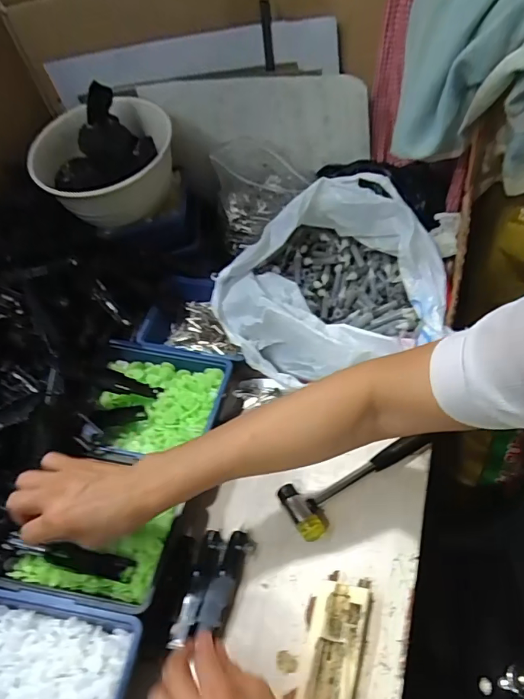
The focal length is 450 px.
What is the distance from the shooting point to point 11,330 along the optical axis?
49.5 centimetres

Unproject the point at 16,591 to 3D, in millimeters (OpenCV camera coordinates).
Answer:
(-223, 221, 380)

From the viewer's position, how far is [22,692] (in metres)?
0.337

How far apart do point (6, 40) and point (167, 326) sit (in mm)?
355

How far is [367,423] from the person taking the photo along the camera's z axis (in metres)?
0.358

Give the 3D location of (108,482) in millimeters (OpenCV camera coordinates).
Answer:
(-124, 110, 355)

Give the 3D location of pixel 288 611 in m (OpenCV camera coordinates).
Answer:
(0.025, 0.250, 0.386)

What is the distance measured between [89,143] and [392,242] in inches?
14.87

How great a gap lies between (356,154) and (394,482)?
42.8 centimetres

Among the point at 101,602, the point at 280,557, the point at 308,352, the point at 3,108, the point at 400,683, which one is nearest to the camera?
the point at 400,683

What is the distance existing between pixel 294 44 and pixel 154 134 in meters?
0.187

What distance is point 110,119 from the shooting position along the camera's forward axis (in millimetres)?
623

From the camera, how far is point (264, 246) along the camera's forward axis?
585 millimetres

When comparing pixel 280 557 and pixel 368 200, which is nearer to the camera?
pixel 280 557

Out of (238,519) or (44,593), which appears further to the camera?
(238,519)

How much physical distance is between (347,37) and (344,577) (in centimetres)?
57.6

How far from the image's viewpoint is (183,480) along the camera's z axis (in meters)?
0.350

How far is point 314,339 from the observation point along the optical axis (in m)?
0.504

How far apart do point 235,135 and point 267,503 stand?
44.8cm

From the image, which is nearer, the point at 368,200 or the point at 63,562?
the point at 63,562

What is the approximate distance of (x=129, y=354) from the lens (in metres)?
0.564

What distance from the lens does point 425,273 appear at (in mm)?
519

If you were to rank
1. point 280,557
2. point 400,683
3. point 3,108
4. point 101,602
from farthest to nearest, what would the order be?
point 3,108
point 280,557
point 101,602
point 400,683
